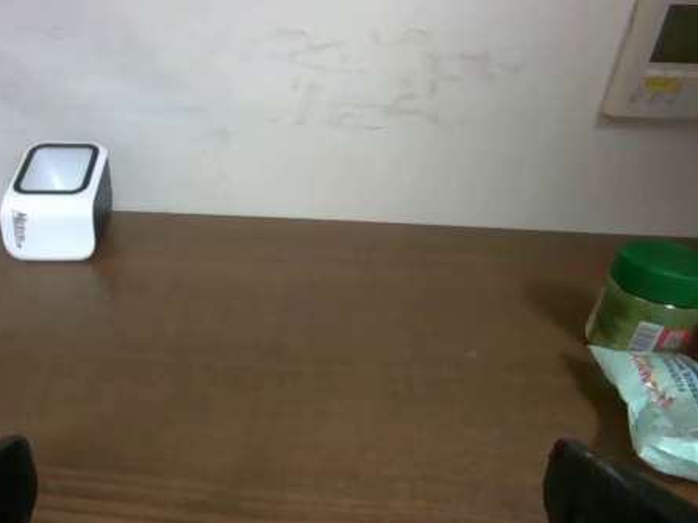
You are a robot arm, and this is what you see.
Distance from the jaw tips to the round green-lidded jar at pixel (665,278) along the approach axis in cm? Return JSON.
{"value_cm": 24.8}
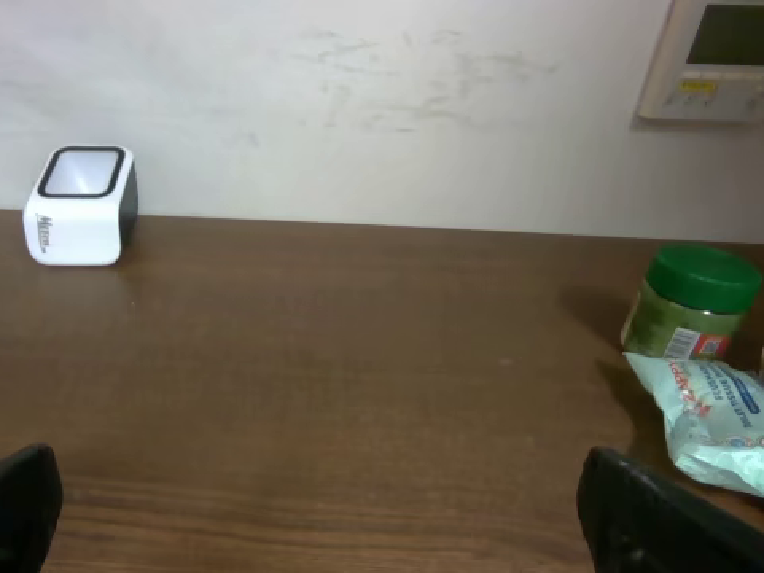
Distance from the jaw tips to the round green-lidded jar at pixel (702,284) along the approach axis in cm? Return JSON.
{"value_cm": 24.8}
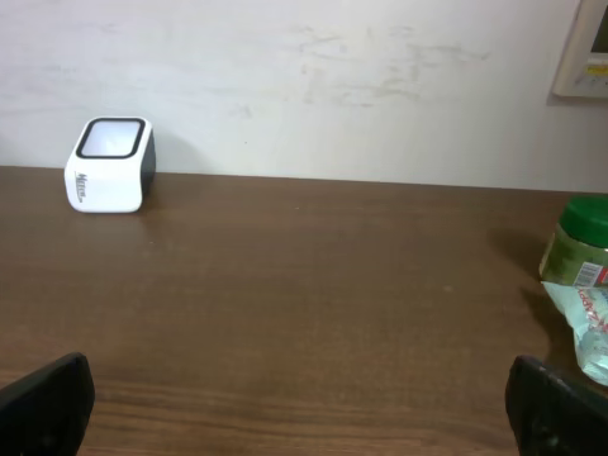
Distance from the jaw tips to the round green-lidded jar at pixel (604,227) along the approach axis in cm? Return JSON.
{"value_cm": 24.8}
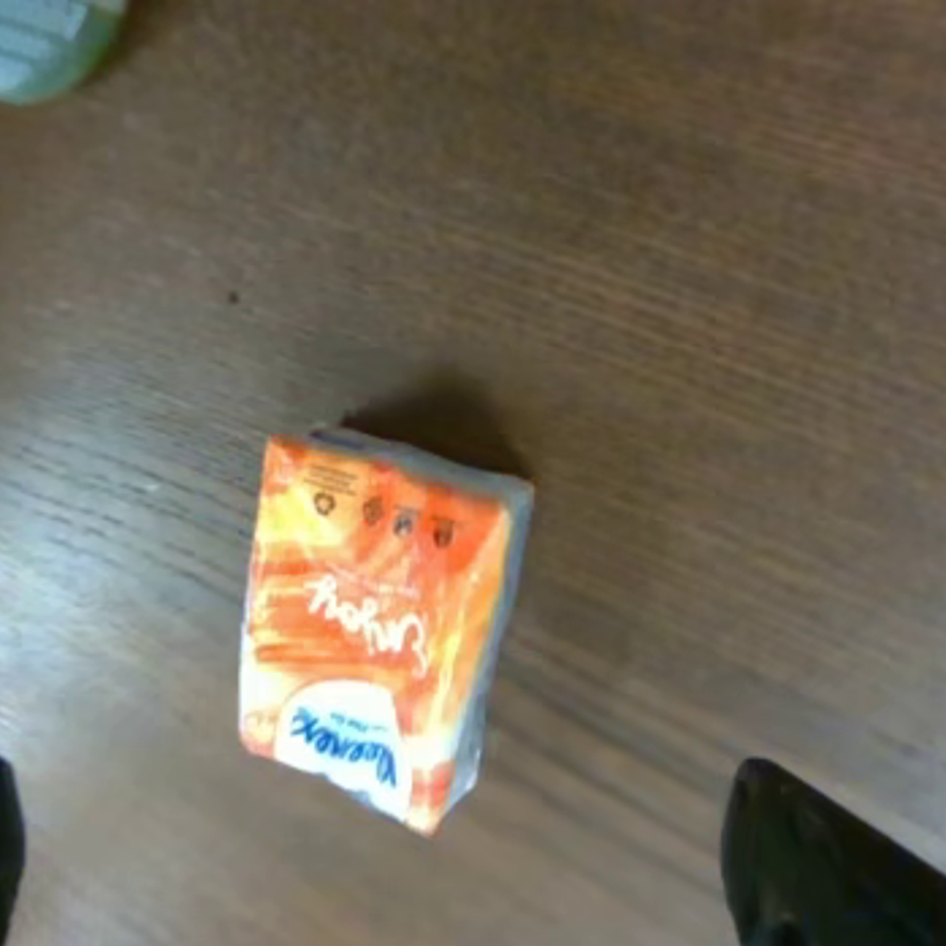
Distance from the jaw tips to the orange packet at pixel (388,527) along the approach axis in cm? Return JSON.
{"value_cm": 7.8}
